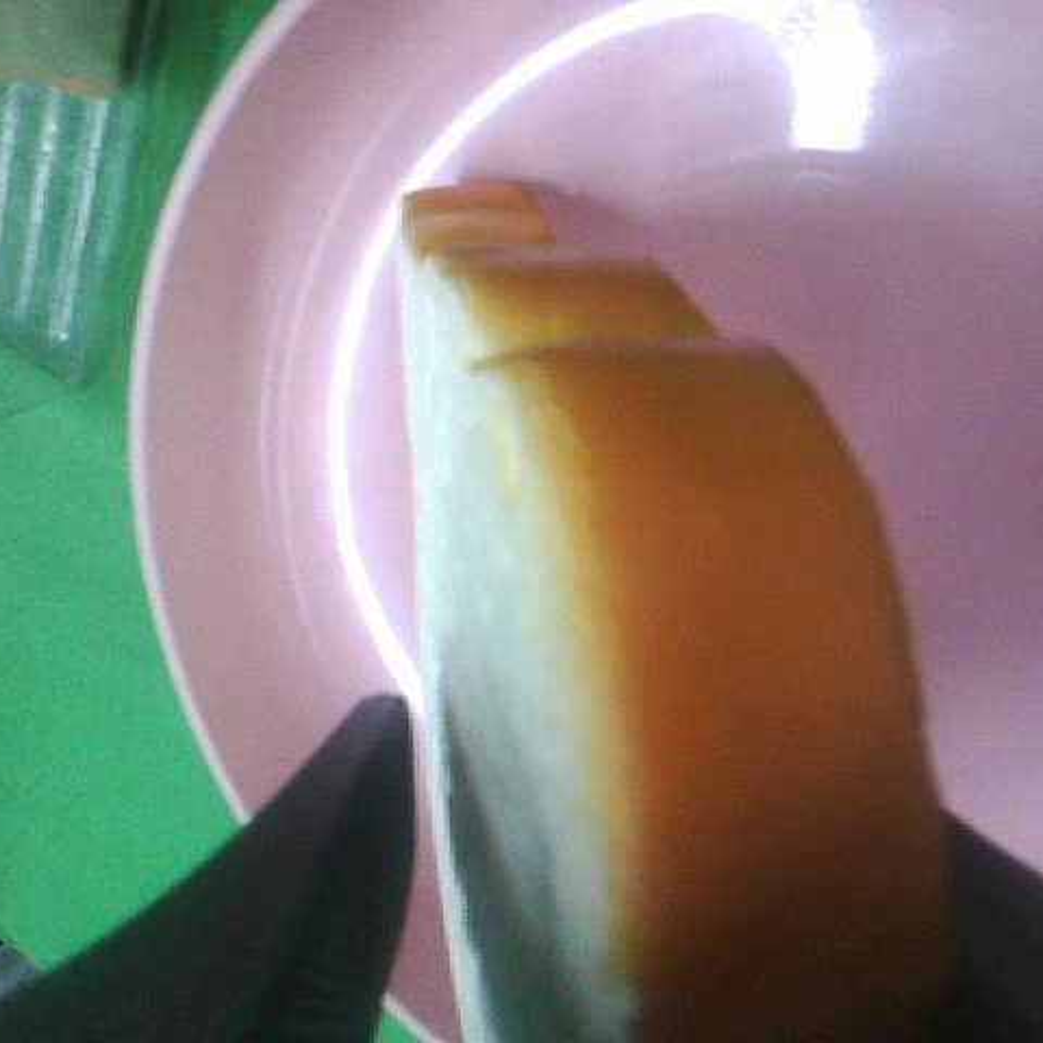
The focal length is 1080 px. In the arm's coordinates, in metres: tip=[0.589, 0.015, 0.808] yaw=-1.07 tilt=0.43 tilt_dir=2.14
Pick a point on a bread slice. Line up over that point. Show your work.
Bread slice: pixel (689, 813)
Where the gripper would land: (717, 530)
Offset right in the picture ≈ 0.026 m (as if seen from straight overhead; perspective puts the point's pixel left of the landing spot)
Offset up in the picture ≈ 0.036 m (as if seen from straight overhead; perspective puts the point's pixel below the landing spot)
Picture right, in the arm's axes = (cos(yaw), sin(yaw)) = (cos(-1.07), sin(-1.07)) = (0.480, -0.877)
Picture up, in the arm's axes = (-sin(yaw), cos(yaw)) = (0.877, 0.480)
Move = offset right * picture right + offset up * picture up = 0.026 * (0.480, -0.877) + 0.036 * (0.877, 0.480) = (0.044, -0.006) m
New position = tip + move = (0.589, 0.015) + (0.044, -0.006) = (0.633, 0.009) m
Distance to move = sqrt(0.044^2 + (-0.006)^2) = 0.044 m
Lined up already (within 0.02 m)? 0.044 >= 0.02, so no
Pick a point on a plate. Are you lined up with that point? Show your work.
Plate: pixel (978, 207)
Where the gripper would land: (717, 530)
Offset right in the picture ≈ 0.032 m
Offset up in the picture ≈ 0.053 m
Picture right, in the arm's axes = (cos(yaw), sin(yaw)) = (cos(-1.07), sin(-1.07)) = (0.480, -0.877)
Picture up, in the arm's axes = (-sin(yaw), cos(yaw)) = (0.877, 0.480)
Move = offset right * picture right + offset up * picture up = 0.032 * (0.480, -0.877) + 0.053 * (0.877, 0.480) = (0.062, -0.003) m
New position = tip + move = (0.589, 0.015) + (0.062, -0.003) = (0.651, 0.012) m
Distance to move = sqrt(0.062^2 + (-0.003)^2) = 0.062 m
Lined up (within 0.02 m)? 0.062 >= 0.02, so no
